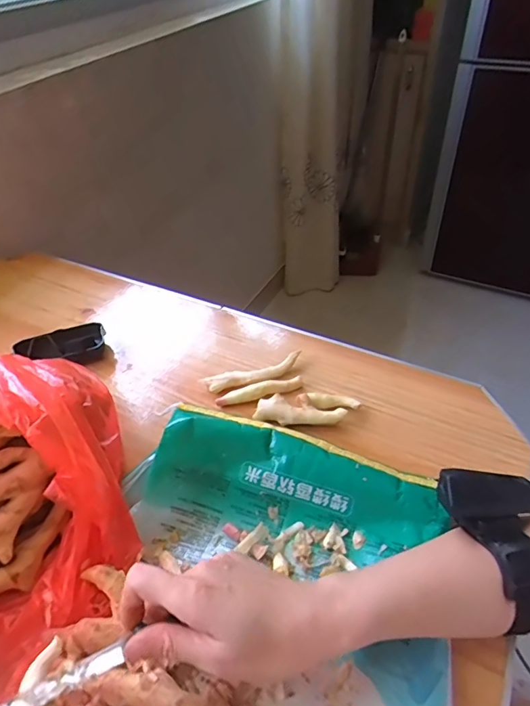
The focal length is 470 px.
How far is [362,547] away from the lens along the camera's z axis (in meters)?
0.40

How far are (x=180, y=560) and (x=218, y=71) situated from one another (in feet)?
4.63

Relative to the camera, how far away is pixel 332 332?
6.831 feet

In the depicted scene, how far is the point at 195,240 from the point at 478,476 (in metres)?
1.52

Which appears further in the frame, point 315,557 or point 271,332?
point 271,332

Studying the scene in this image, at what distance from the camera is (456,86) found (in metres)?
1.46

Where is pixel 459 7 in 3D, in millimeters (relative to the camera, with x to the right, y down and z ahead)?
(566, -1009, 1346)

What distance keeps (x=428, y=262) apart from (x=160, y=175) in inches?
48.21

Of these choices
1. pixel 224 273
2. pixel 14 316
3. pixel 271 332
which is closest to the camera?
pixel 271 332

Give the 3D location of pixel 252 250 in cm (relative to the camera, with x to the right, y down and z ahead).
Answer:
(-5.0, -39.7, 180.7)

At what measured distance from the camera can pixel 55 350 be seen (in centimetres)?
57.9

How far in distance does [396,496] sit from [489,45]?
162.2 cm

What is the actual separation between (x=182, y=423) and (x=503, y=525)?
0.28 metres

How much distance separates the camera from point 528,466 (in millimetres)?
455

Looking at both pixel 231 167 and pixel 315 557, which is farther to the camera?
pixel 231 167

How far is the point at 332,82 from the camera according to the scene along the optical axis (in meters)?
1.40

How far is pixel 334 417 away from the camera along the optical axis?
49.0 cm

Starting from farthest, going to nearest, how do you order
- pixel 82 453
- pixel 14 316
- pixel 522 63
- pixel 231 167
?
pixel 231 167
pixel 522 63
pixel 14 316
pixel 82 453

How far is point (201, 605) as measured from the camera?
29.6 centimetres

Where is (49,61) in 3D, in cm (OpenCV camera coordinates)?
(-38.3, -51.8, 82.3)

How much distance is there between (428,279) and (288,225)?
0.72 metres

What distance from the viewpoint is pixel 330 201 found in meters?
1.71

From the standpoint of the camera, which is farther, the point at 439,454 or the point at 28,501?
the point at 439,454
